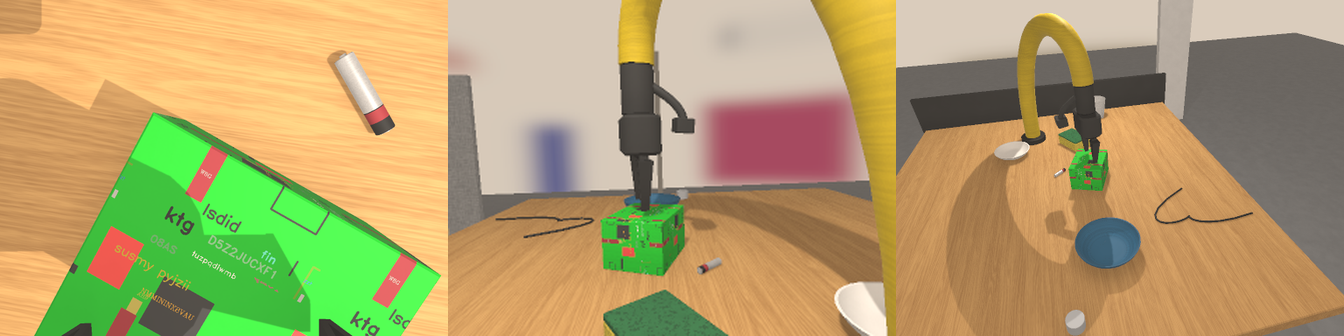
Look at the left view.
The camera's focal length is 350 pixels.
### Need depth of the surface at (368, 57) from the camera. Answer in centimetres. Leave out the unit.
18.6

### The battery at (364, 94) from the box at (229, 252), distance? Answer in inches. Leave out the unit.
4.4

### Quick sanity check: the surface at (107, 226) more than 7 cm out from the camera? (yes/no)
yes

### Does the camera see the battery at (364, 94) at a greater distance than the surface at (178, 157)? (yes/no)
yes

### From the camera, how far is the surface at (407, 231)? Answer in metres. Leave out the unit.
0.194

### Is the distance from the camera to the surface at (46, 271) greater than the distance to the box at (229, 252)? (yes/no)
yes

